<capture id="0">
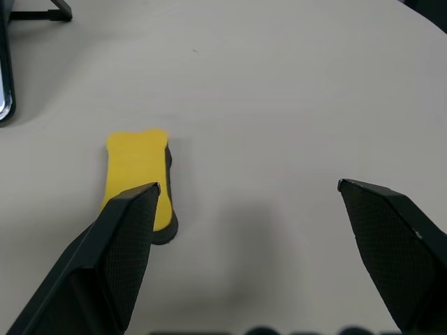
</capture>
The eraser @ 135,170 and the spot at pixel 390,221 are 12 cm apart.
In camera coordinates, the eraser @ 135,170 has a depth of 15 cm.
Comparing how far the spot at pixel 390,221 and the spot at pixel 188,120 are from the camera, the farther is the spot at pixel 188,120.
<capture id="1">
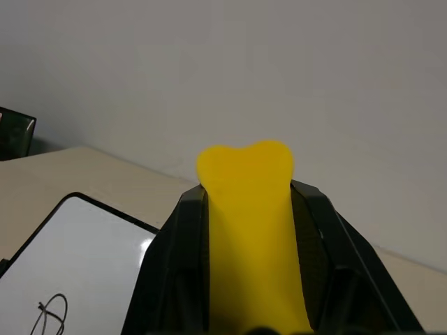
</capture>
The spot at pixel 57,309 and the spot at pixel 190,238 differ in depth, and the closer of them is the spot at pixel 190,238.
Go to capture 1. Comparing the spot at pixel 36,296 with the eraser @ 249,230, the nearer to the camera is the eraser @ 249,230.
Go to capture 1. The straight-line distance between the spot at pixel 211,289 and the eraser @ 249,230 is 2 cm.
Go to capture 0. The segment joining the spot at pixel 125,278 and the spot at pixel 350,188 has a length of 8 cm.
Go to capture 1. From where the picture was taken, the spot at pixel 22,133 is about 92 cm away.
